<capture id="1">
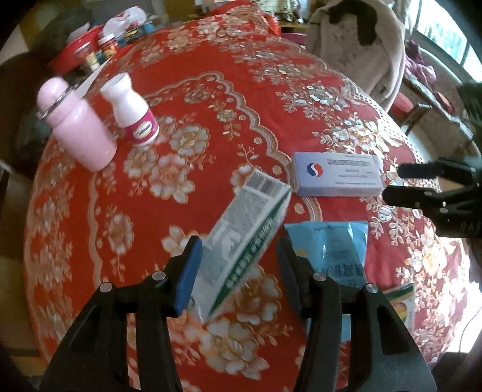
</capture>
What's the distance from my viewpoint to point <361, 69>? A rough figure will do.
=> 51 centimeters.
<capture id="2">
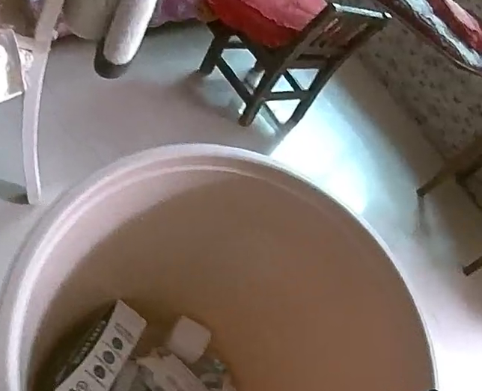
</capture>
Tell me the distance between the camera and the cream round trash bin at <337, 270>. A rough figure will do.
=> 32 centimeters.
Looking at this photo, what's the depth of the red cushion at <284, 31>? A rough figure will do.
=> 118 centimeters.
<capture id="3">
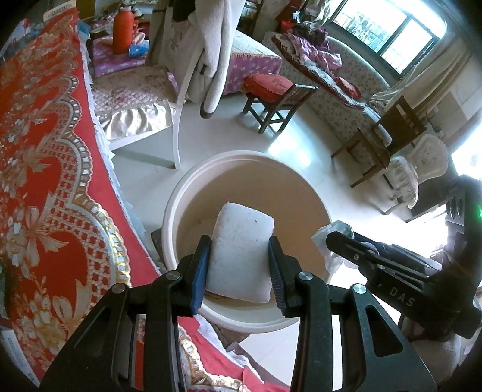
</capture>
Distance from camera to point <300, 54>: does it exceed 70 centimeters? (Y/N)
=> Y.
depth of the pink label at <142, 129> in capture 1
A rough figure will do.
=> 22 centimeters.
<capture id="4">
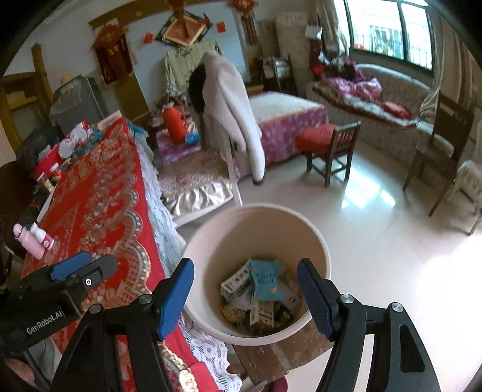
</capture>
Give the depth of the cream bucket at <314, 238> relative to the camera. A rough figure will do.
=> 31 centimeters.
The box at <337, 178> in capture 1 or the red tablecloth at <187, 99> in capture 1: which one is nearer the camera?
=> The box.
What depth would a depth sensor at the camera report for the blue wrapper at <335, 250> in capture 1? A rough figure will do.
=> 14 centimeters.
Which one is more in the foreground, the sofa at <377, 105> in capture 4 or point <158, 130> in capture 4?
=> The sofa at <377, 105> in capture 4.
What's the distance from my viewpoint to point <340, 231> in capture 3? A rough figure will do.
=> 16 centimeters.
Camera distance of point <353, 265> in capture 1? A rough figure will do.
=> 13 centimeters.
